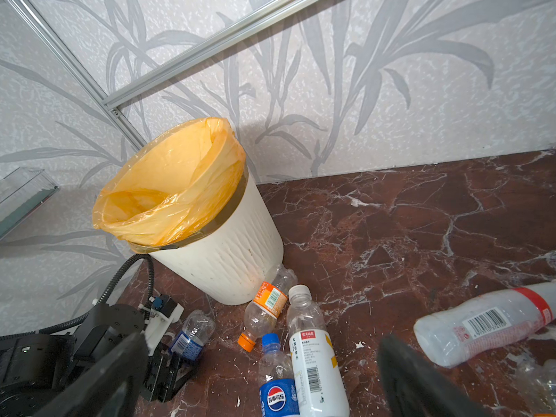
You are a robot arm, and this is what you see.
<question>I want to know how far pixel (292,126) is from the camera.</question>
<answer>632 mm</answer>
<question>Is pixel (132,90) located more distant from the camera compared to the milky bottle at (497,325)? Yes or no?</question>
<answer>Yes</answer>
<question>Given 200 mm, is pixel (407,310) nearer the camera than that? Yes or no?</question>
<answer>No</answer>
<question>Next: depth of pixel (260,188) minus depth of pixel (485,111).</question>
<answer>273 mm</answer>
